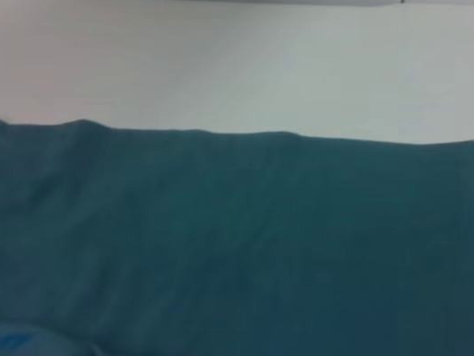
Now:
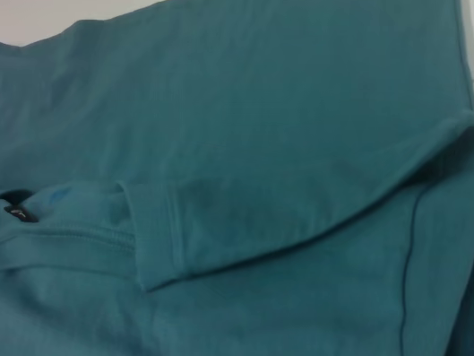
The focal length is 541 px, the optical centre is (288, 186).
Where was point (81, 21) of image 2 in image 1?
[85, 121]
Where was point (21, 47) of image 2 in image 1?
[10, 125]
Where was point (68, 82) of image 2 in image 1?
[53, 183]
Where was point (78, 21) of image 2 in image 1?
[82, 120]
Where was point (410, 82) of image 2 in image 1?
[440, 317]
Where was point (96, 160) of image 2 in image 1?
[62, 291]
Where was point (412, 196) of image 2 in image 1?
out of view
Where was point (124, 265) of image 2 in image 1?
out of view
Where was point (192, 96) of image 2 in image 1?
[193, 248]
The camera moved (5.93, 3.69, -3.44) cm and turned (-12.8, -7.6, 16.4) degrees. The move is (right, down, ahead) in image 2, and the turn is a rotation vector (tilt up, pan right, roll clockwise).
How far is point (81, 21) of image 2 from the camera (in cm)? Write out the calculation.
Match in image 1: (85, 121)
Lens distortion: small
Without the rotation = (85, 121) rotated by (12.8, 7.6, -16.4) degrees = (129, 51)
Parallax in x = 129 - 81 = 48 px
Pixels from centre = 129 - 288 = -159 px
Depth = (focal length * move right - pixels from centre * move ahead) / parallax = (541 * 5.93 - (-159) * (-3.44)) / 48 = (3208.13 - 546.96) / 48 = 2661.17 / 48 = 55.4 cm
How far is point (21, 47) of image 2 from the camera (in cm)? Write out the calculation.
Match in image 1: (10, 125)
Lens distortion: small
Without the rotation = (10, 125) rotated by (12.8, 7.6, -16.4) degrees = (65, 77)
Parallax in x = 65 - 21 = 44 px
Pixels from centre = 65 - 288 = -223 px
Depth = (focal length * move right - pixels from centre * move ahead) / parallax = (541 * 5.93 - (-223) * (-3.44)) / 44 = (3208.13 - 767.12) / 44 = 2441.01 / 44 = 55.5 cm
